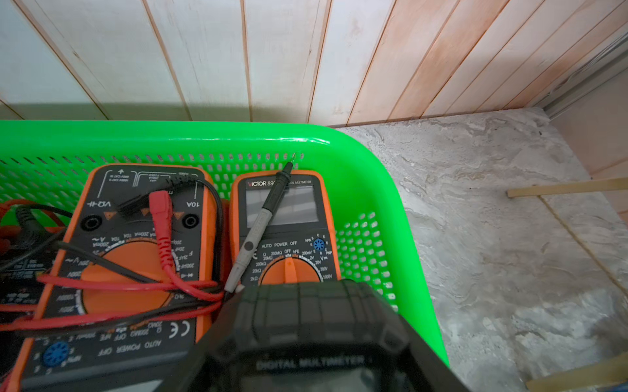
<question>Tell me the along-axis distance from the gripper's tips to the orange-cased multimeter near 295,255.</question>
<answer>Around 6.2 cm to go.</answer>
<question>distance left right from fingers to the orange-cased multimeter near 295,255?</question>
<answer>0.9 cm left, more or less.</answer>
